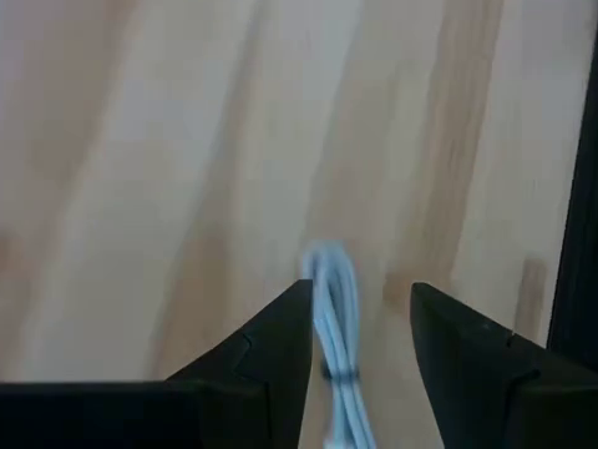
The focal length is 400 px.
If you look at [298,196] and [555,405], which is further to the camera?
[298,196]

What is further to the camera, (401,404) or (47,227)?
(401,404)

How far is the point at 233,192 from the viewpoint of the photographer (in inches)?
7.08

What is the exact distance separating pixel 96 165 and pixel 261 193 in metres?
0.07

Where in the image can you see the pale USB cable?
[333, 321]

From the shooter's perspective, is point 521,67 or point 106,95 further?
point 521,67

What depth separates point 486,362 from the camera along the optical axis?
64 millimetres

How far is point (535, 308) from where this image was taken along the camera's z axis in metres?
0.21

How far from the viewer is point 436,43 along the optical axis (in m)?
0.21

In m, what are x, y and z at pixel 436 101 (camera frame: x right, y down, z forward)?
(0.071, -0.063, 0.204)

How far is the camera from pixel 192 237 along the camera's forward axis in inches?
6.88

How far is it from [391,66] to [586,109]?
124 mm

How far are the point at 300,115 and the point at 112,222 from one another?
3.67 inches

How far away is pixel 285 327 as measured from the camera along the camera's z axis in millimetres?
78

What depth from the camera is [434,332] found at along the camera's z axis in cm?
8.6

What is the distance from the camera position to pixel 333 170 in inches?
7.48

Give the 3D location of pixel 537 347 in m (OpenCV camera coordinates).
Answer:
(0.041, 0.021, 0.066)

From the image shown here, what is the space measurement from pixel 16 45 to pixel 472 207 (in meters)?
0.21
